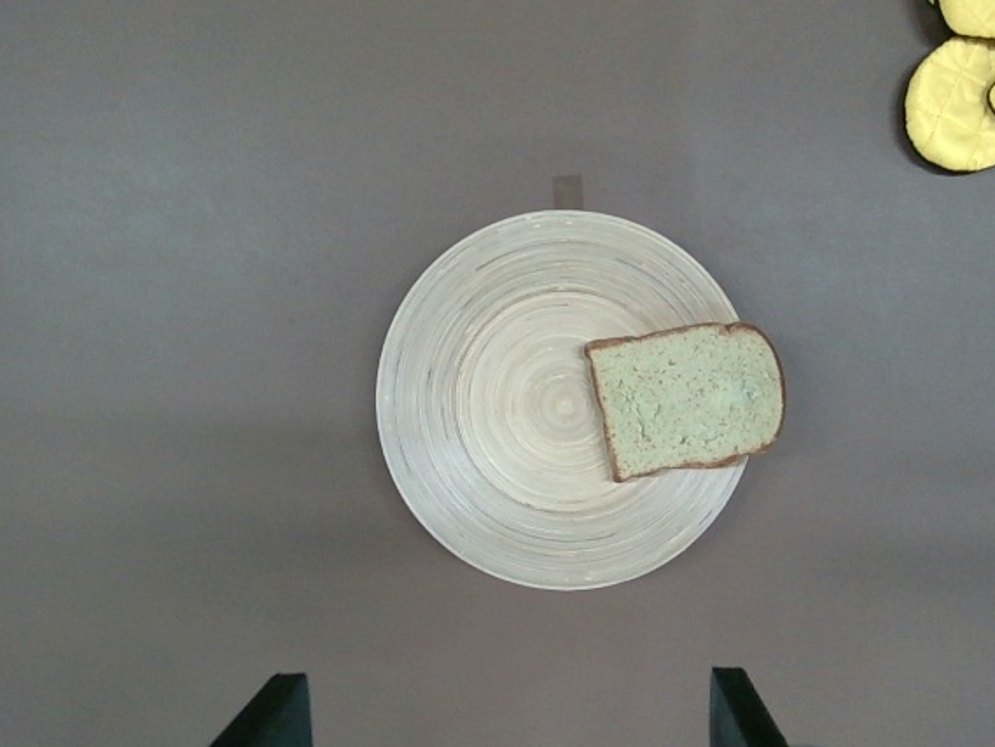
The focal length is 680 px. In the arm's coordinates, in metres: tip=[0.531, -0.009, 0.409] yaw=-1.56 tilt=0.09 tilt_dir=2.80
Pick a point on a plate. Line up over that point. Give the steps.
Plate: pixel (499, 438)
Where the gripper would land: (559, 419)
Offset right in the picture: about -0.050 m
Offset up in the picture: about -0.015 m
Picture right, in the arm's axes = (cos(yaw), sin(yaw)) = (cos(-1.56), sin(-1.56)) = (0.011, -1.000)
Picture up, in the arm's axes = (-sin(yaw), cos(yaw)) = (1.000, 0.011)
Move = offset right * picture right + offset up * picture up = -0.050 * (0.011, -1.000) + (-0.015) * (1.000, 0.011) = (-0.016, 0.050) m
New position = tip + move = (0.531, -0.009) + (-0.016, 0.050) = (0.515, 0.041) m
Length of the move = sqrt((-0.016)^2 + 0.050^2) = 0.052 m
Already lined up (within 0.02 m)? 0.052 >= 0.02, so no
